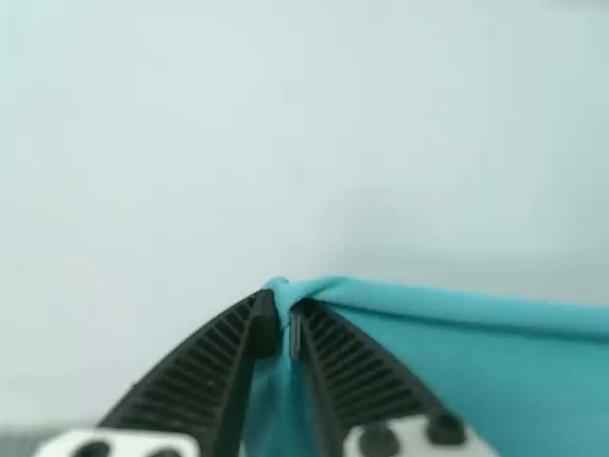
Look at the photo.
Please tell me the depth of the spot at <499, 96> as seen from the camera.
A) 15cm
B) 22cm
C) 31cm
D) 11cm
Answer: C
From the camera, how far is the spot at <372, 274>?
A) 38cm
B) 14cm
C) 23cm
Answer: A
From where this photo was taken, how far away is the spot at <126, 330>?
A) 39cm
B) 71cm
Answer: A
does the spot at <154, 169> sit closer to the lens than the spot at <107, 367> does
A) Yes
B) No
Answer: A
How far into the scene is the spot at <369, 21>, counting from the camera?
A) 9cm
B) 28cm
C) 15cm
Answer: B
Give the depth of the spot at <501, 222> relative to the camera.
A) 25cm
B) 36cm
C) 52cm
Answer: B
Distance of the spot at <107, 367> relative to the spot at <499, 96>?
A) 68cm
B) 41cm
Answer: B
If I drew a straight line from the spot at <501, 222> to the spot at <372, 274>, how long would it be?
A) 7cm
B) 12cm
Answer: B
